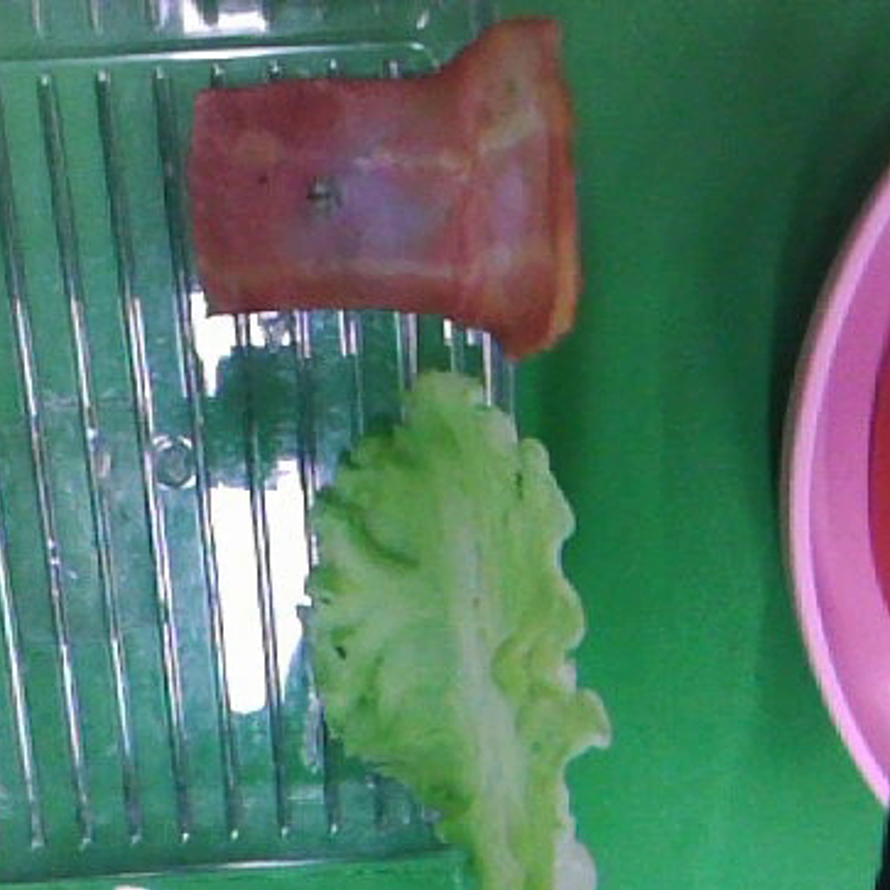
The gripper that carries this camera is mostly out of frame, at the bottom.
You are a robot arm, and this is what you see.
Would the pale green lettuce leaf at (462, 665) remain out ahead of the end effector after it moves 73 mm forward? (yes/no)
Yes.
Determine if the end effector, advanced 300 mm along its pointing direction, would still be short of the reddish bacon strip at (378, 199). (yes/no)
No.
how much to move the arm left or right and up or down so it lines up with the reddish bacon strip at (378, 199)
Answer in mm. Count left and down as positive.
(6, -50)
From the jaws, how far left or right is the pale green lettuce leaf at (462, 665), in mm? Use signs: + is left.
-10
